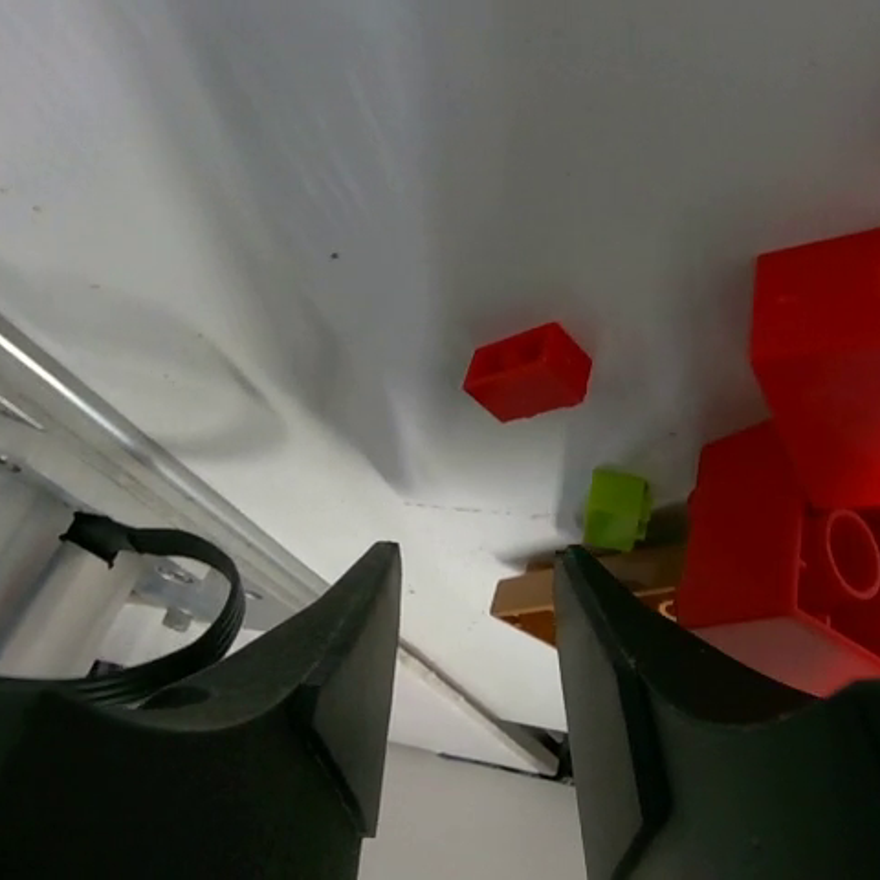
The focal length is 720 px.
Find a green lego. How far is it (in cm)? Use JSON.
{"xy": [618, 495], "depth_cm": 13.0}
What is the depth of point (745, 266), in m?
0.082
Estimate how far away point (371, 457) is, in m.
0.147
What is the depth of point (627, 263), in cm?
8.6
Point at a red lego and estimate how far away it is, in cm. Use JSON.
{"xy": [530, 374], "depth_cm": 9.9}
